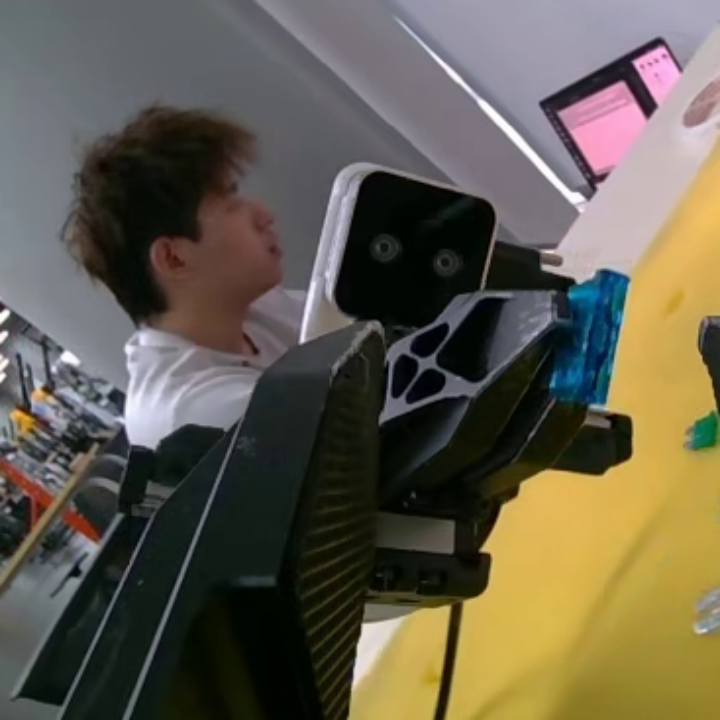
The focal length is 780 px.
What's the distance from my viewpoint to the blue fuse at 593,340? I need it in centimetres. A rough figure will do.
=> Its depth is about 12 cm.
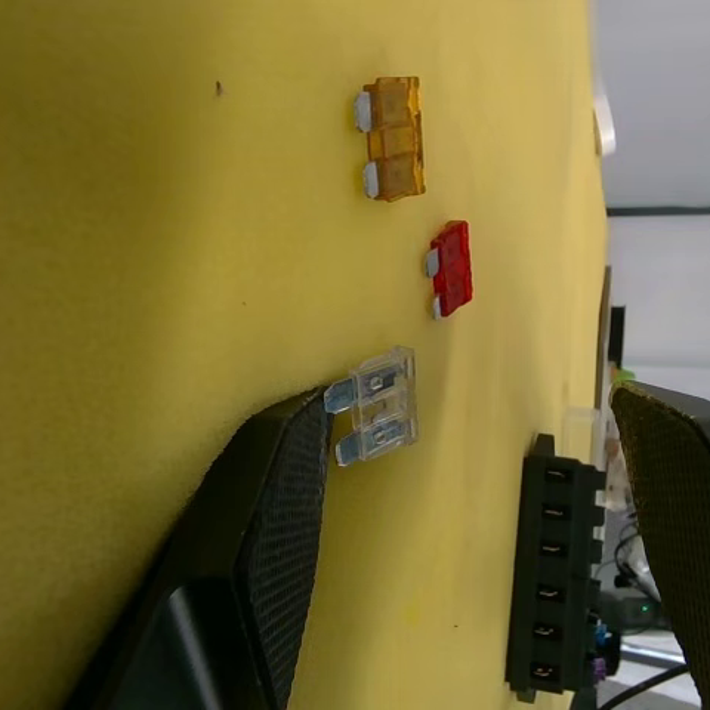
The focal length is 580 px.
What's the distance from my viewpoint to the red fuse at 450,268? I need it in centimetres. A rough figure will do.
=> Its depth is about 13 cm.
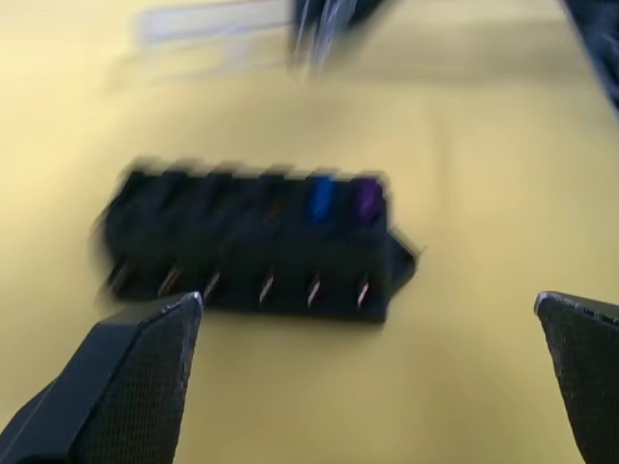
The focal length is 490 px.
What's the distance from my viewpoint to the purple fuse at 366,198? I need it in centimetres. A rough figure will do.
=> Its depth is about 15 cm.
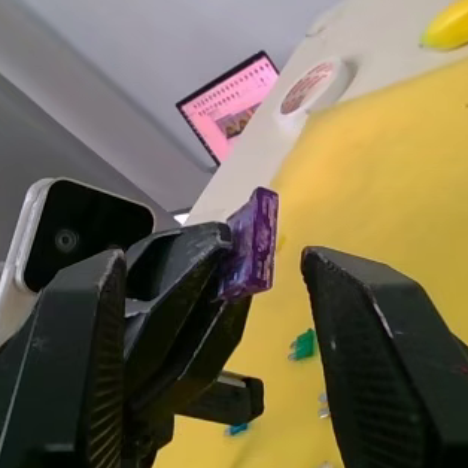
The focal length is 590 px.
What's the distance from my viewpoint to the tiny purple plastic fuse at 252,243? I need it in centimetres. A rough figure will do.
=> Its depth is about 11 cm.
